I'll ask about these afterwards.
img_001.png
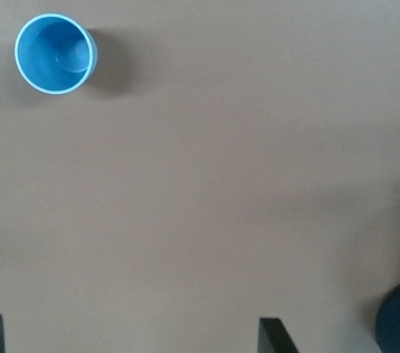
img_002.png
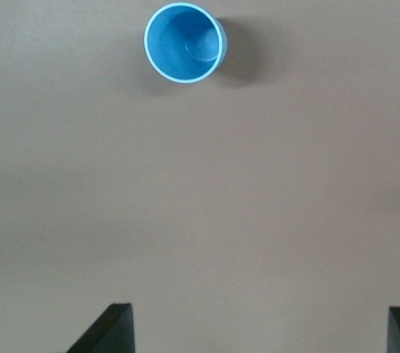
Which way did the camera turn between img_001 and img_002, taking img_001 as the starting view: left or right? Left.
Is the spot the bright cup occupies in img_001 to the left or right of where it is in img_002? Left.
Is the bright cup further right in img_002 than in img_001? Yes.
